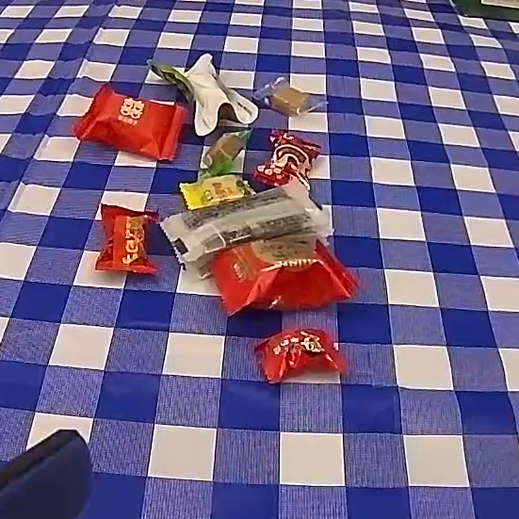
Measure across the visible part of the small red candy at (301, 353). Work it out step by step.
True span ≈ 3.8 cm
Edges: (258, 359), (337, 348)
Span in the image = √((337 − 258)² + (359 − 348)²) = 80 px
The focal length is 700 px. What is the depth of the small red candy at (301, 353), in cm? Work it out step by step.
Distance from the camera = focal length × true span / span in the image = 700 × 3.8 / 80 = 33.2 cm
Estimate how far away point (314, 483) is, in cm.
28.9
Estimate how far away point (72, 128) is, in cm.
45.8
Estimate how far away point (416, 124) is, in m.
0.510
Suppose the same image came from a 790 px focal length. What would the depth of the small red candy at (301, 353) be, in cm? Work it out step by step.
Distance from the camera = focal length × true span / span in the image = 790 × 3.8 / 80 = 37.5 cm
